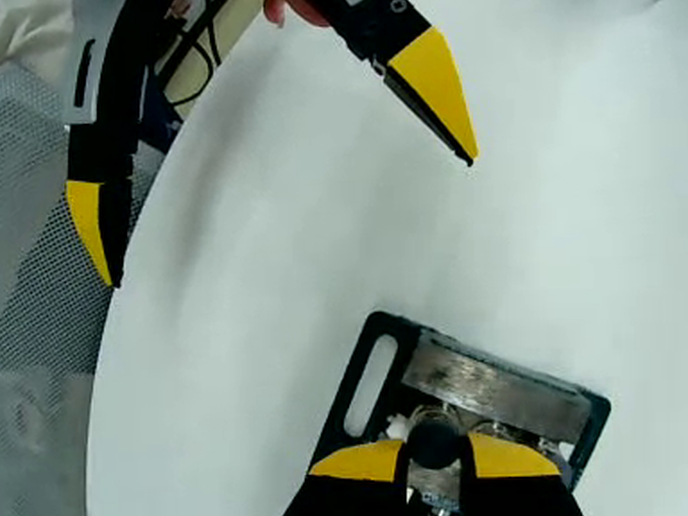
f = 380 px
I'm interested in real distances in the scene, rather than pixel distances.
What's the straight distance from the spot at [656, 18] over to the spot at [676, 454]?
319 mm

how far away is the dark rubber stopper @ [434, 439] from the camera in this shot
114 mm

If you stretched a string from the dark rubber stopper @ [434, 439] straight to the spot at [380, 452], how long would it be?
29 mm

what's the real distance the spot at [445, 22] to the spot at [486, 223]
146 mm

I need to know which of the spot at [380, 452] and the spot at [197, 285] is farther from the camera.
The spot at [197, 285]

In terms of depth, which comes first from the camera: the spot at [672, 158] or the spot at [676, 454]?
The spot at [676, 454]

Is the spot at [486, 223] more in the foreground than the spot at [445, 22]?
Yes

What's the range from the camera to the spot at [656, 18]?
176 mm

